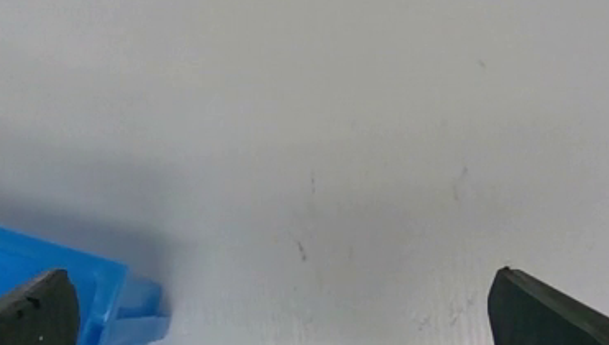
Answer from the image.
The distance separating the surface at (306, 227) and the surface at (289, 327) is roughly 6.2 cm.
In camera coordinates, the surface at (232, 151) has a depth of 45.4 cm.
The distance from the camera to the surface at (353, 117) is 44.9 cm.
The Euclidean distance from the surface at (68, 66) to the surface at (488, 84) measures 27.5 cm.
The vector from the surface at (63, 232) to the surface at (232, 151) has a length of 12.3 cm.
Along the camera's viewing axis, the surface at (289, 327) is 43.2 cm out.
The estimated depth of the surface at (63, 232) from the camera is 45.7 cm.
